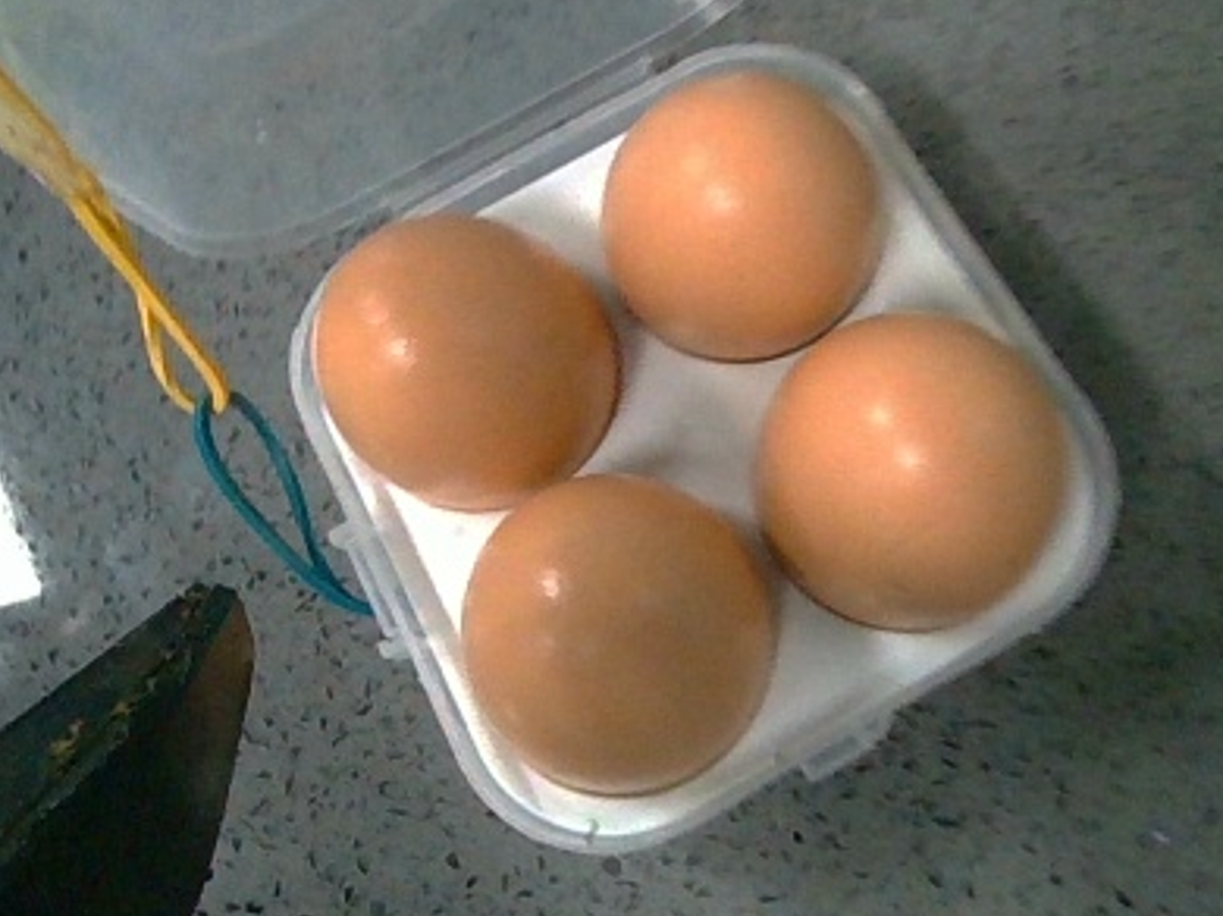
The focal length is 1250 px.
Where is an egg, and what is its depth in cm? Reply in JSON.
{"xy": [619, 613], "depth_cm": 14.9}
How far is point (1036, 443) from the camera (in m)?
0.152
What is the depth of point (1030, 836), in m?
0.187
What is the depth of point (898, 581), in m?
0.154
